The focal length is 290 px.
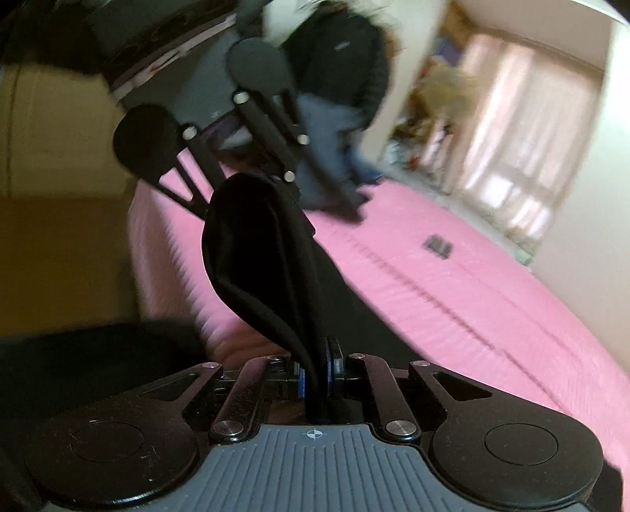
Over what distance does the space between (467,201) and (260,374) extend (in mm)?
2583

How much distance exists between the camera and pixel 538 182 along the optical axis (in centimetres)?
165.9

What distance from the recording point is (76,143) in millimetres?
1153

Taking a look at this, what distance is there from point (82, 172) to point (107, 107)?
41.7 cm

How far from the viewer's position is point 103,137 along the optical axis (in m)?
1.221

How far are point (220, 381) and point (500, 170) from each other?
8.438 feet

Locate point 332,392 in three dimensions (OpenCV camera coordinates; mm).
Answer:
(7, 38, 94)

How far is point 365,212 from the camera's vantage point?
869mm

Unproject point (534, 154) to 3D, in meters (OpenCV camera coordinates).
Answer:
(1.713, -0.946, 1.649)

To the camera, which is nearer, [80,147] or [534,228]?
[80,147]

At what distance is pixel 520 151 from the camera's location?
1752mm

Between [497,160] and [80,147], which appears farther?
[497,160]

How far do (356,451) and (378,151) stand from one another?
240.6 centimetres

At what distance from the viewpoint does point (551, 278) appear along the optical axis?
111.8 centimetres

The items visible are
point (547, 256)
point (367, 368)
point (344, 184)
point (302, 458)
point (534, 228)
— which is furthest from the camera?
point (534, 228)

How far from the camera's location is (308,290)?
4.01 inches

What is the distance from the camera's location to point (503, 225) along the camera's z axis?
1.945 m

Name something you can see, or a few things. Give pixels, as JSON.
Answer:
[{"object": "pink bed cover", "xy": [453, 299]}, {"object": "curtained window", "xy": [524, 150]}, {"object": "black garment", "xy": [260, 268]}]
